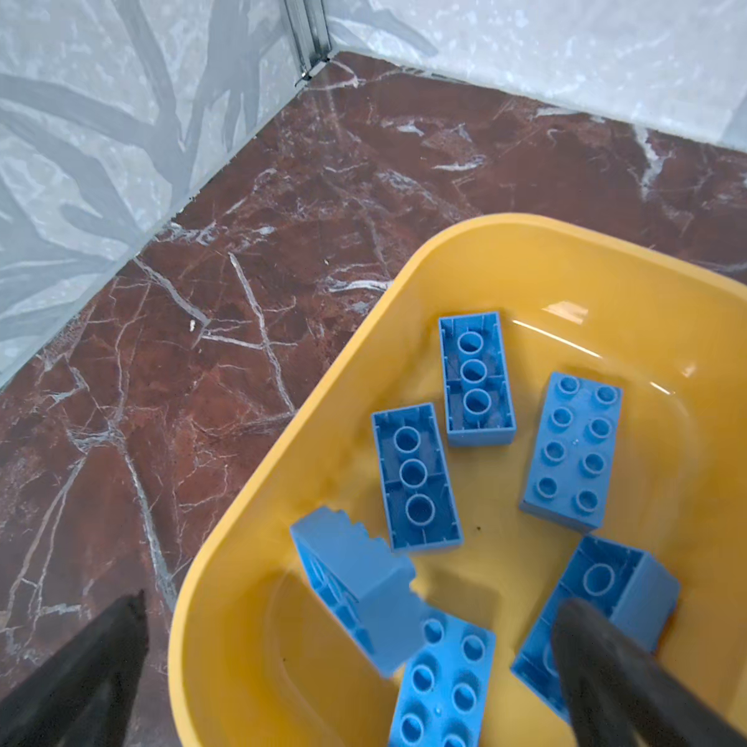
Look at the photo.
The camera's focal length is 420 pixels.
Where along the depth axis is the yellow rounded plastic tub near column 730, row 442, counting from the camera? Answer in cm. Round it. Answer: 18 cm.
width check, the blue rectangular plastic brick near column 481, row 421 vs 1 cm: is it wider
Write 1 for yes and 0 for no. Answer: 1
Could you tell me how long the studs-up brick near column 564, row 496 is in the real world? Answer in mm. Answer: 66 mm.
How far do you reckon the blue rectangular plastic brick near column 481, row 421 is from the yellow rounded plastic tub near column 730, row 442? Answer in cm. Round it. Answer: 10 cm.
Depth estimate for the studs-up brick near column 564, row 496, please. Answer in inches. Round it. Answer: 7 in.
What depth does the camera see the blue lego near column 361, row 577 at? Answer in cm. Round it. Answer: 15 cm.
